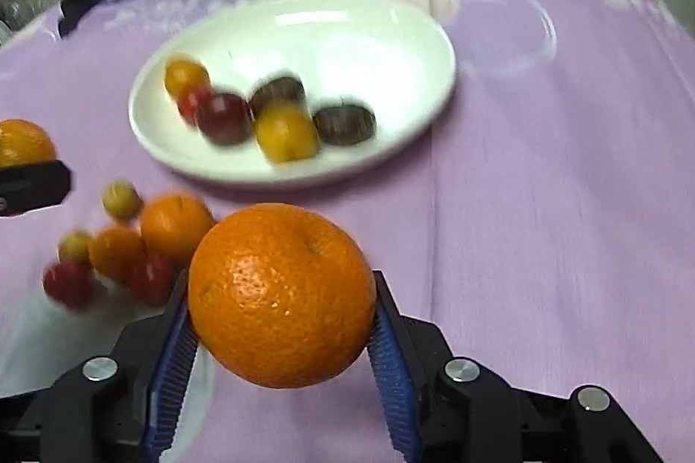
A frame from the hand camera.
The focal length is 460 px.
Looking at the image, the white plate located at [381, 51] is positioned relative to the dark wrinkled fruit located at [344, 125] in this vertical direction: up.
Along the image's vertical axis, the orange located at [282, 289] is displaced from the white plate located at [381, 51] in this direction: down.
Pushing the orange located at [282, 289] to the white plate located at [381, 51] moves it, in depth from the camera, farther
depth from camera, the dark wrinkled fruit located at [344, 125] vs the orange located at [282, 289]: farther
